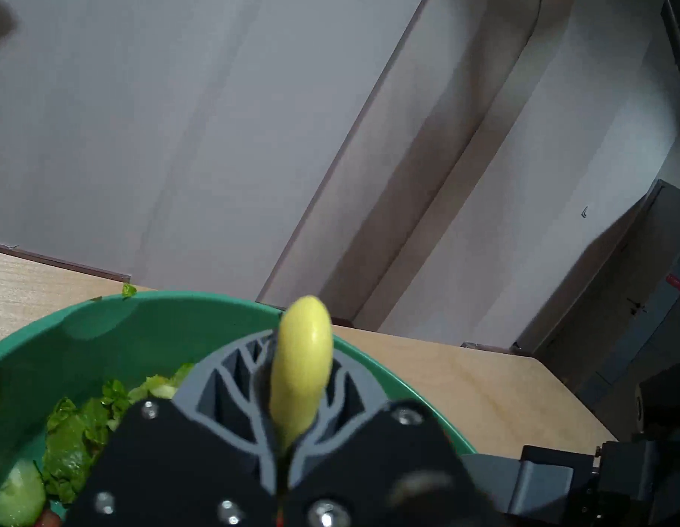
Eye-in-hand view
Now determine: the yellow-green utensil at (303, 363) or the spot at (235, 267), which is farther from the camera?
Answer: spot at (235, 267)
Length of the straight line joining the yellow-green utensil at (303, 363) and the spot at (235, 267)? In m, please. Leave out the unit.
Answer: 1.42
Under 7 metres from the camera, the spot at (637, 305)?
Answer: Yep
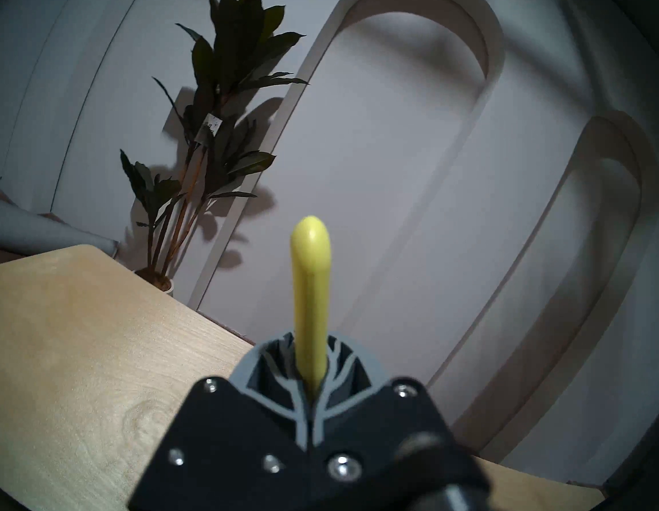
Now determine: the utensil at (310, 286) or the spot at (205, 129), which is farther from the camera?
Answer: spot at (205, 129)
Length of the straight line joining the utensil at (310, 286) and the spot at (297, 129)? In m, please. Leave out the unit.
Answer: 1.48
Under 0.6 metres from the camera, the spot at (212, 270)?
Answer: Nope
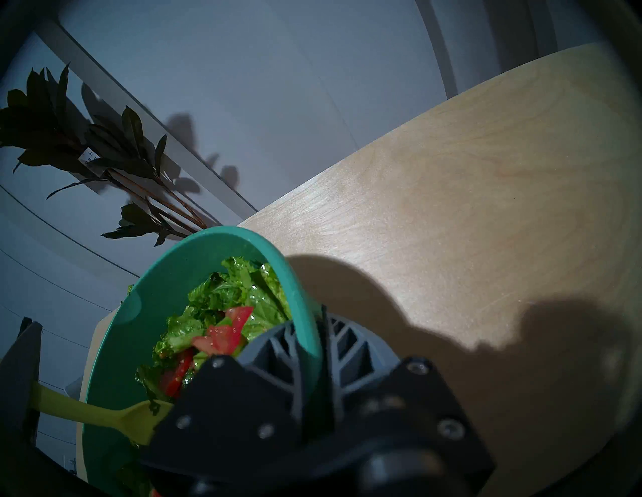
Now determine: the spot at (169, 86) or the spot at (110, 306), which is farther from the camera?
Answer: spot at (110, 306)
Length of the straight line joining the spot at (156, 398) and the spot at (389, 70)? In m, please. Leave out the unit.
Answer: 1.33
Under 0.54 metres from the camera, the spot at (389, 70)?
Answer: Nope
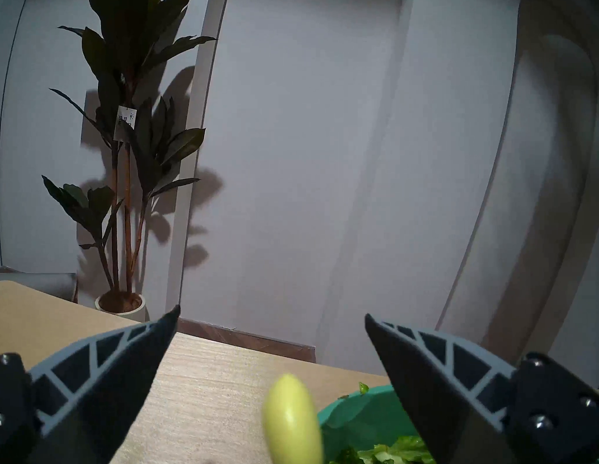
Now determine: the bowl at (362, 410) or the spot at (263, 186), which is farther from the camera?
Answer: spot at (263, 186)
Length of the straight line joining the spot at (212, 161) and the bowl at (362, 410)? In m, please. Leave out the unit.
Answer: 1.34
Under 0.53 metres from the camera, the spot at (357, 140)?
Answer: Nope
